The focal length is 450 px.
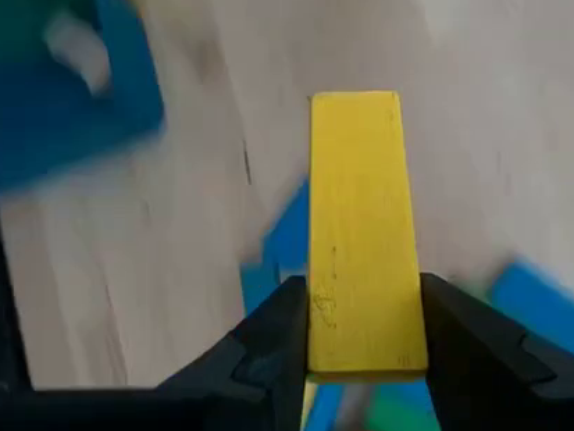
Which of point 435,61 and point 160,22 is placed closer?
point 435,61

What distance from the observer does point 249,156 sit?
1.090ft

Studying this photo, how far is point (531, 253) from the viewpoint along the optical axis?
0.271m

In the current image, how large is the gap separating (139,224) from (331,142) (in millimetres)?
272

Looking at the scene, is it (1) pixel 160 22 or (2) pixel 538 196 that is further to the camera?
(1) pixel 160 22

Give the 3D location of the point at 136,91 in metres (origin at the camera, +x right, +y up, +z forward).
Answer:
(-0.103, 0.086, 0.320)

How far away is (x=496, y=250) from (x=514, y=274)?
0.84 inches

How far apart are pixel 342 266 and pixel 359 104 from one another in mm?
47

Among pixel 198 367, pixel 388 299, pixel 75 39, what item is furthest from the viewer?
pixel 75 39

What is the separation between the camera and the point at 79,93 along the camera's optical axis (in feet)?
1.241

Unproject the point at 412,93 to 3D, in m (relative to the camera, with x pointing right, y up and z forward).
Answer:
(0.084, 0.081, 0.300)

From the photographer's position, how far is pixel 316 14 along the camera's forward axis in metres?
0.324

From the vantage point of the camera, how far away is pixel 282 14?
0.332 metres

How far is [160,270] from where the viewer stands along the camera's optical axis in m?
0.348

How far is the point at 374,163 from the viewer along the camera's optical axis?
11.1 cm

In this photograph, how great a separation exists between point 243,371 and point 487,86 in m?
0.281

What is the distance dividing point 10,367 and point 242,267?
0.730 ft

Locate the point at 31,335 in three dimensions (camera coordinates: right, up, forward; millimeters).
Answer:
(-211, -100, 382)

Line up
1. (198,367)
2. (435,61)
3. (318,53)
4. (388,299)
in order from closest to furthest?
(198,367) < (388,299) < (435,61) < (318,53)

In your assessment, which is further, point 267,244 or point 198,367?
point 267,244

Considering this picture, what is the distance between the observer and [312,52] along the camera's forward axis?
323 millimetres

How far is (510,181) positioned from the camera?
0.277m

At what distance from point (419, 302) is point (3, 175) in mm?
364
